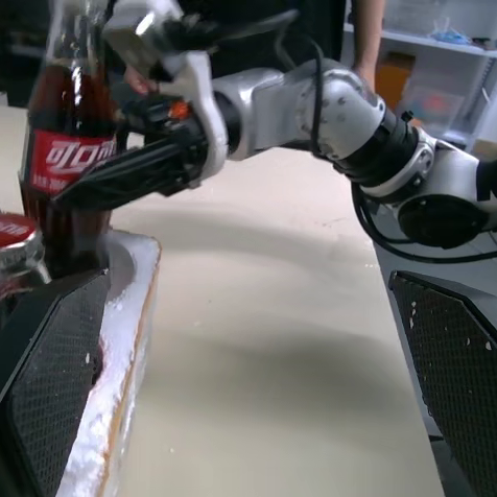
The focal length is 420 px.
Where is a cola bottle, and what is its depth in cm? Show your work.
Location: (70, 138)
Opposite edges: (26, 136), (115, 141)
Size in the image = √((115 − 26)² + (141 − 136)²) = 89 px
Physical size ≈ 4.5 cm
Distance = focal length × physical size ÷ size in the image = 420 × 4.5 ÷ 89 = 21.2 cm
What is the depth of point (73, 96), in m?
0.206
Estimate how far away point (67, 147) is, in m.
0.213
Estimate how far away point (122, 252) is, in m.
0.293
